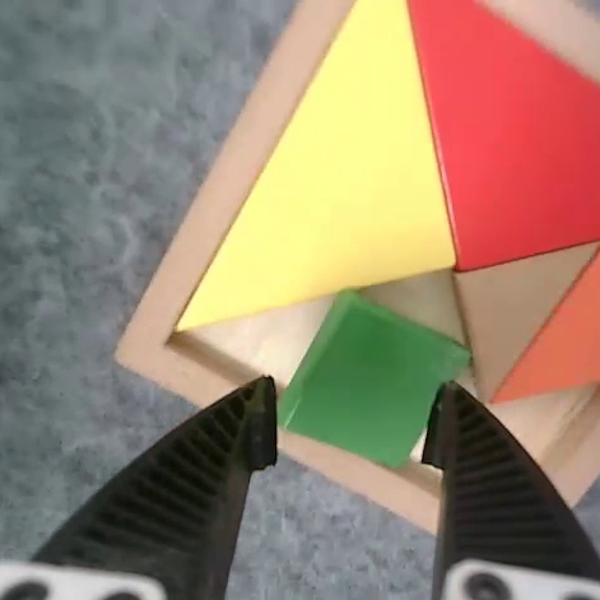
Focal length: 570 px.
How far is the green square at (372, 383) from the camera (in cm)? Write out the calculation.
Real span ≈ 3.7 cm
Edge pixels: (337, 446), (408, 319)
Span in pixels = sqrt((408 - 337)^2 + (446 - 319)^2) = 145 px
Depth = focal length * real span / span in pixels = 570 * 3.7 / 145 = 14.5 cm
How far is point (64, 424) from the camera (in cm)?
15.7
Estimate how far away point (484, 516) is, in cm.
8.8
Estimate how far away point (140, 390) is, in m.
0.154
